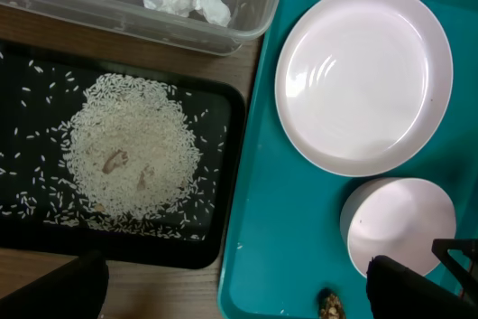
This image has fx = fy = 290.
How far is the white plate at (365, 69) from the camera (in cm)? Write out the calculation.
True size ≈ 18.8 cm
Opposite edges: (275, 88), (451, 88)
Size in pixels = 451 - 275 = 176 px
Depth = focal length · true size / size in pixels = 290 · 18.8 / 176 = 31.0 cm
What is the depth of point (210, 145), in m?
0.309
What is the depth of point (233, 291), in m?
0.349
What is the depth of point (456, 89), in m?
0.323
